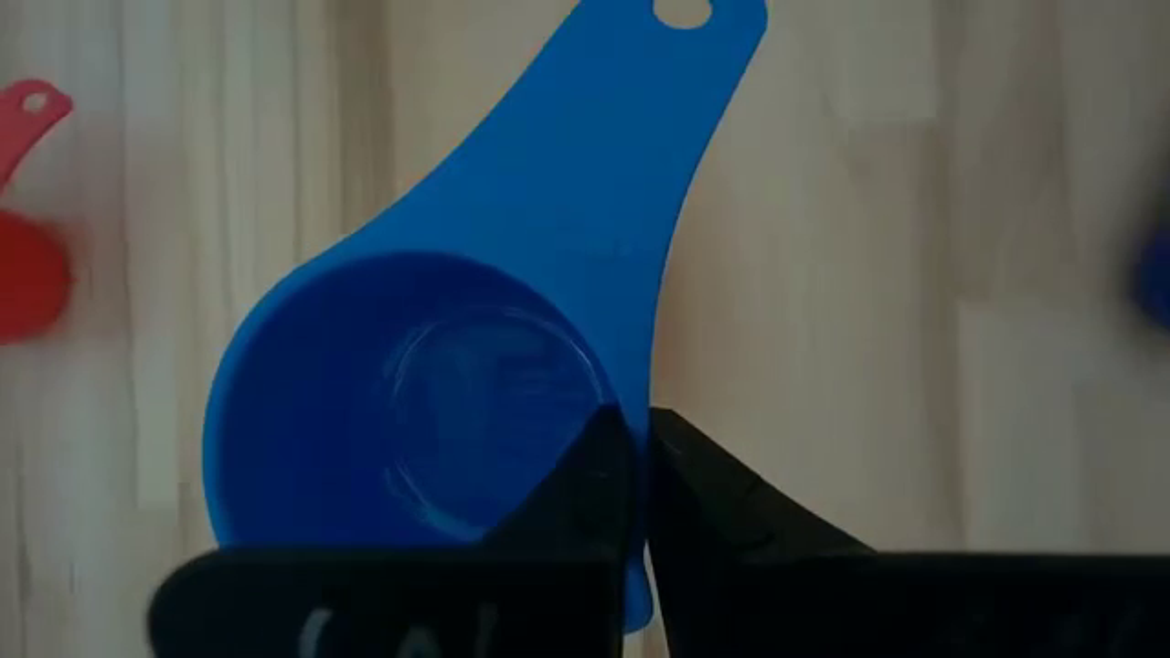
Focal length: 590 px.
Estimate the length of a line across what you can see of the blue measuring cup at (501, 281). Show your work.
Actual size ≈ 5.6 cm
Opposite edges: (416, 189), (646, 436)
Apparent size = √((646 - 416)² + (436 - 189)²) = 338 px
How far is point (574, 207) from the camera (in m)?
0.099
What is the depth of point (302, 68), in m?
0.288
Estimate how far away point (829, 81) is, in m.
0.258
